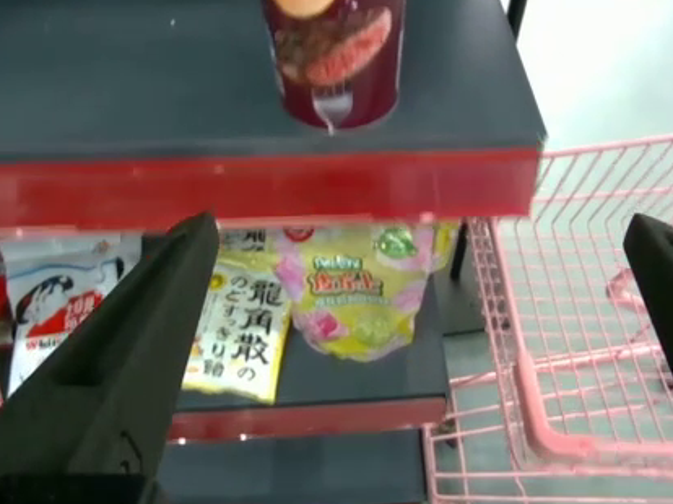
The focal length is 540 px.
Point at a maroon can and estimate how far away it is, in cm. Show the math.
Pixel: (330, 38)
Opposite edges: (273, 44), (402, 44)
Apparent size = 402 − 273 = 129 px
Actual size ≈ 5.9 cm
Depth = focal length × actual size / apparent size = 540 × 5.9 / 129 = 24.7 cm
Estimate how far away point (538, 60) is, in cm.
189.9
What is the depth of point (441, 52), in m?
0.32
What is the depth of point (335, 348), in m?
0.64
